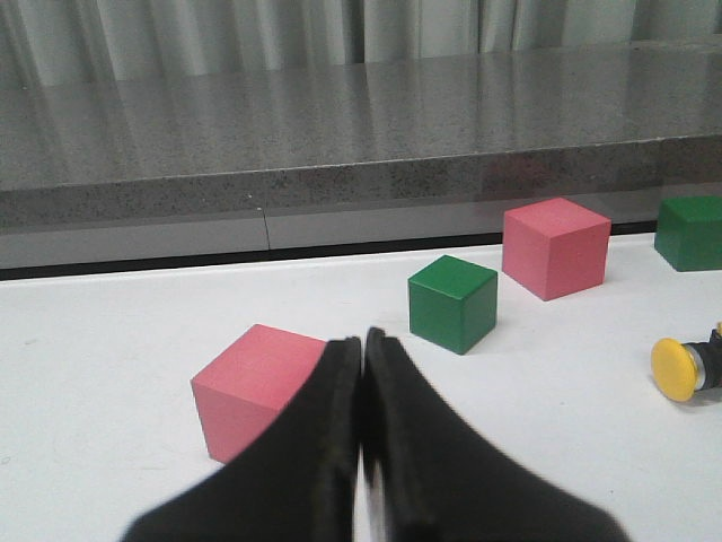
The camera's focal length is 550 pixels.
line length the point at <70, 512> to the pink cube at <256, 387>	5.0 inches
the point at <423, 246> to the point at <276, 314> straight line	6.9 inches
viewer distance to the pink cube at <256, 387>	11.9 inches
